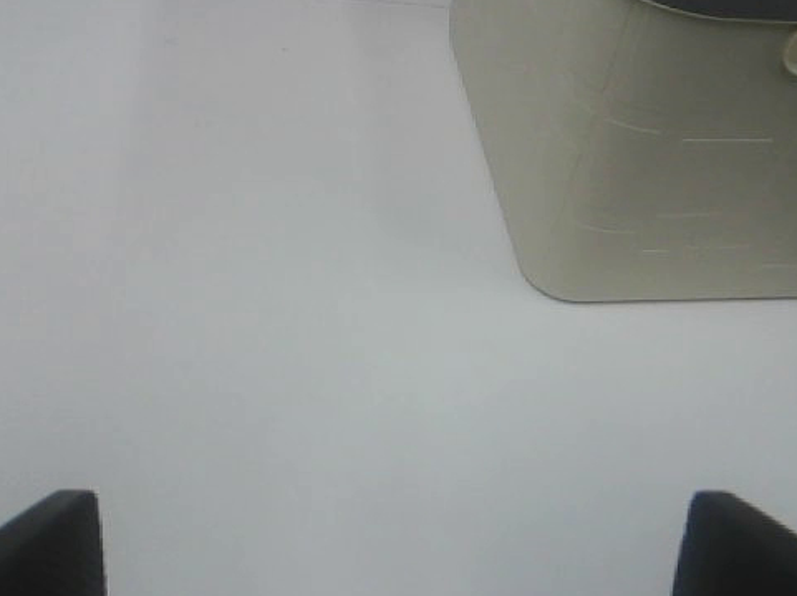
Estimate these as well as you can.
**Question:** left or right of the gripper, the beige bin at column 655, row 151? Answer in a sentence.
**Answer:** To grasp the beige bin at column 655, row 151, the jaws have to slide right.

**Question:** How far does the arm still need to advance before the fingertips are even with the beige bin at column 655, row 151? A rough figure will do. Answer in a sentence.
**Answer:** Moving straight along its axis, the tool tip reaches the level of the beige bin at column 655, row 151 after 11 in.

